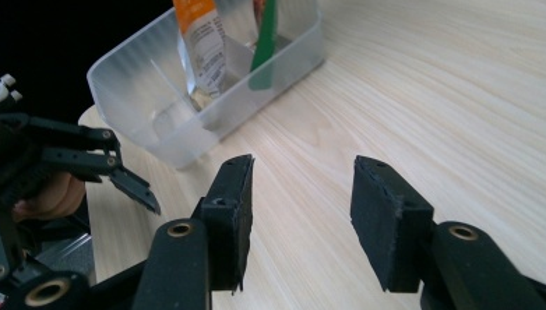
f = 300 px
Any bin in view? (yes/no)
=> yes
